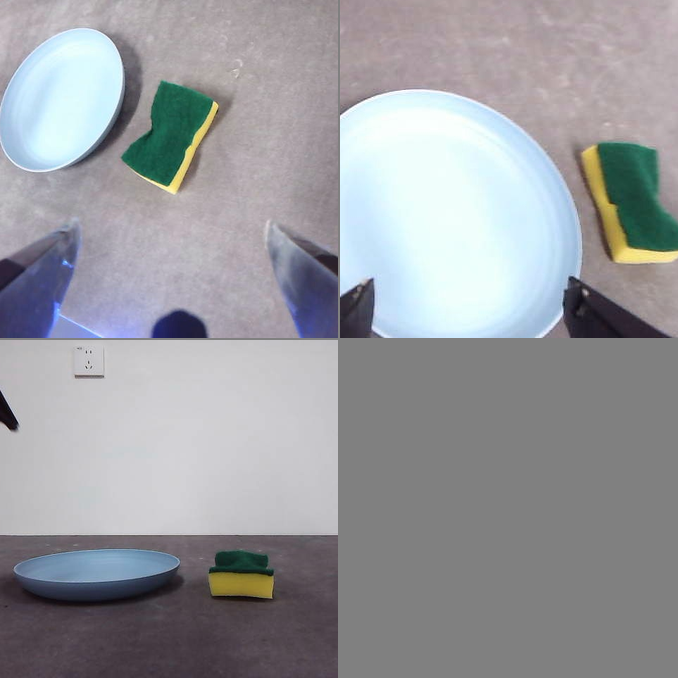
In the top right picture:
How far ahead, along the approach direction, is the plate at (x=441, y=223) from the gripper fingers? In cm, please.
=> Roughly 19.5 centimeters.
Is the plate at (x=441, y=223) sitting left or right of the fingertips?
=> Left.
